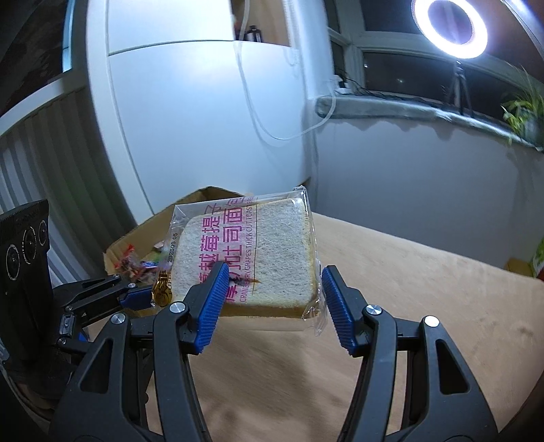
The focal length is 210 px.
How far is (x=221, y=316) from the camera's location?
0.112 metres

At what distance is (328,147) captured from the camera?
732 mm

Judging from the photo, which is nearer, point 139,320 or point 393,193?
point 139,320

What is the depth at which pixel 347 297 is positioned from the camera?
0.270 feet

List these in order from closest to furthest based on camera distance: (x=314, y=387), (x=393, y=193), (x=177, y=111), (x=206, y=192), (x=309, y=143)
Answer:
(x=314, y=387) → (x=177, y=111) → (x=206, y=192) → (x=393, y=193) → (x=309, y=143)

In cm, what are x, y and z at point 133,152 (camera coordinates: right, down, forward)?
(-23.8, -10.7, 29.0)

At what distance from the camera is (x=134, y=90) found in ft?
0.818

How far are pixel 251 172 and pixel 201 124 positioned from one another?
0.207 m

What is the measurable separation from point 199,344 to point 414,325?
8.6 cm

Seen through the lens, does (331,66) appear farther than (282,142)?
Yes

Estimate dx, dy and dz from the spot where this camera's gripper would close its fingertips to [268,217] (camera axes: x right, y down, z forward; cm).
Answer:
(-0.4, -3.5, 0.4)

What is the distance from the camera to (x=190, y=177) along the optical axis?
41.0 centimetres

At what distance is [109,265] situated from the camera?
263 mm

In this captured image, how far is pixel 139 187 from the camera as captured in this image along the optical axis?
314mm

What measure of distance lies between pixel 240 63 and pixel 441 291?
0.608 m

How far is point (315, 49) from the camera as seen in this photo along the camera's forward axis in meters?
0.635

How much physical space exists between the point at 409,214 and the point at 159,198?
2.514ft

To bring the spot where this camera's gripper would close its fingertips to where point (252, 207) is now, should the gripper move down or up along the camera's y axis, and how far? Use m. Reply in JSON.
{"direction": "up", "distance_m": 0.041}

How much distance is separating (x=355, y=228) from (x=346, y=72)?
1.245m

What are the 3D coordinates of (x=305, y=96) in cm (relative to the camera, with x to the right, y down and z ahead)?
(11.9, -43.7, 67.6)

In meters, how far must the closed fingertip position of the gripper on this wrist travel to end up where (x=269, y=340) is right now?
0.132

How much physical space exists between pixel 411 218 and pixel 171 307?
2.606 feet

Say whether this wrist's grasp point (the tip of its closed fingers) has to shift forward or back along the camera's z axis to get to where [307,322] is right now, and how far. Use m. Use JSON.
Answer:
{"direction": "back", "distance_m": 0.019}

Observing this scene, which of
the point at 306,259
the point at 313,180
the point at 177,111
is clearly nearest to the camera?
the point at 306,259

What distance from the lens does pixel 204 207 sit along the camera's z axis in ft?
0.496

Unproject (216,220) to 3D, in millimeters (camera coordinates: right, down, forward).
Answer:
(-39, 4, 140)

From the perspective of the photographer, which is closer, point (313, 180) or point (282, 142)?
point (282, 142)
